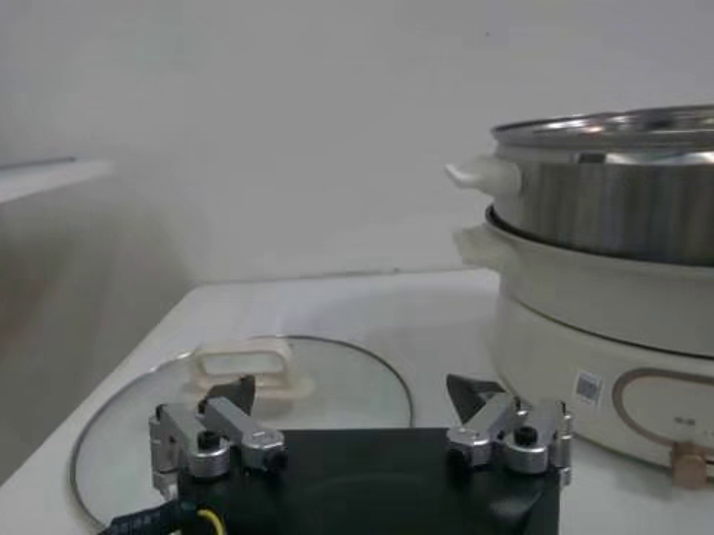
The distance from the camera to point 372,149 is 69 cm.
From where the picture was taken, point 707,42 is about 64 cm away.
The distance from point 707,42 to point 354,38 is 45 cm.
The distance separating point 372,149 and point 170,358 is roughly 39 cm.
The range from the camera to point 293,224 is 72 cm.
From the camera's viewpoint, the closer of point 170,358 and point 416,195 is point 170,358.
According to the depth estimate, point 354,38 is 65 cm from the camera.
